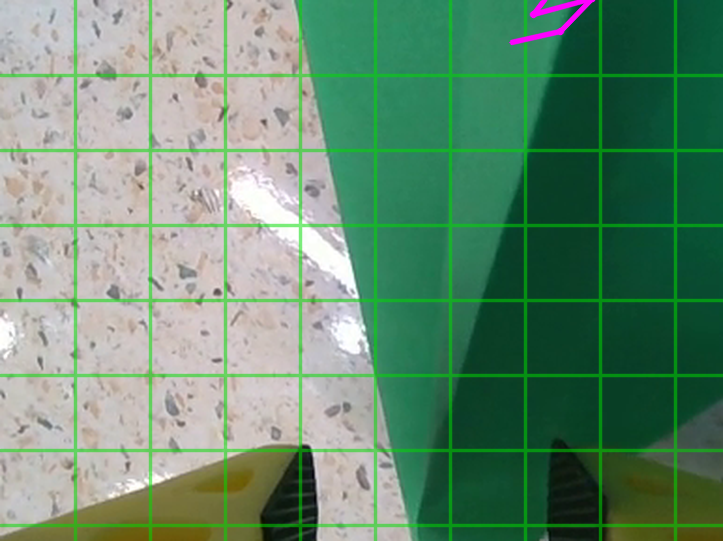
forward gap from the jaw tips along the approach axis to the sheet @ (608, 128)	18 mm
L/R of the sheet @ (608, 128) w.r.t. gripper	Right
